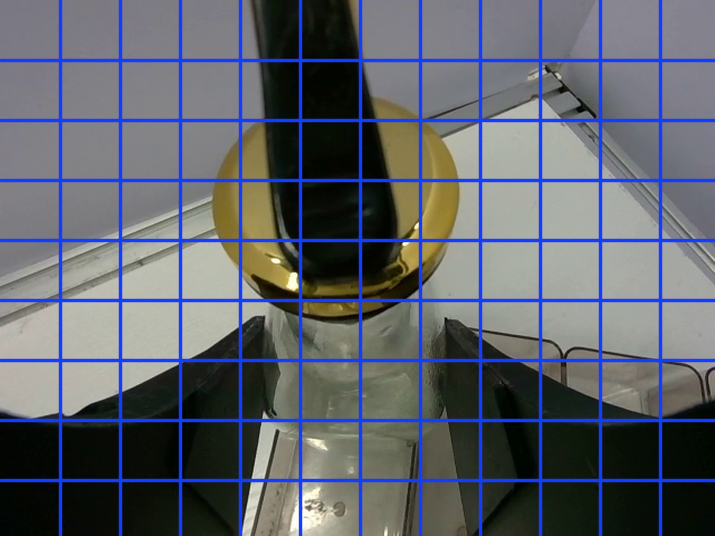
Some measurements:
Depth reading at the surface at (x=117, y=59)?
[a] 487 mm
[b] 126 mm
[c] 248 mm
[c]
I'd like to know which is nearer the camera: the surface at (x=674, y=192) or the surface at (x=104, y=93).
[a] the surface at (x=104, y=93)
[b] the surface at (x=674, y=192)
[a]
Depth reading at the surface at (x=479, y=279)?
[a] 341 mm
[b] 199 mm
[a]
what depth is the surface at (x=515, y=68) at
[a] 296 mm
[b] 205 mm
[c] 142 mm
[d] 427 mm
[d]
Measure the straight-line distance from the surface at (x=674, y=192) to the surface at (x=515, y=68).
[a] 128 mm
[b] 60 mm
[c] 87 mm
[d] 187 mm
[d]
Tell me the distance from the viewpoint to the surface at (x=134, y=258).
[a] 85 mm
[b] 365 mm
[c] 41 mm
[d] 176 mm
[b]
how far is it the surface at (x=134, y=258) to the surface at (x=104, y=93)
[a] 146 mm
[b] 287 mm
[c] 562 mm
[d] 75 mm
[a]
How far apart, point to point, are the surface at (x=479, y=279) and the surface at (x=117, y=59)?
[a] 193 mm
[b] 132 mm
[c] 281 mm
[c]
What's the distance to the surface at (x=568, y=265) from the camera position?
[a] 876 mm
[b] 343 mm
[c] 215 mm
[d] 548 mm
[b]
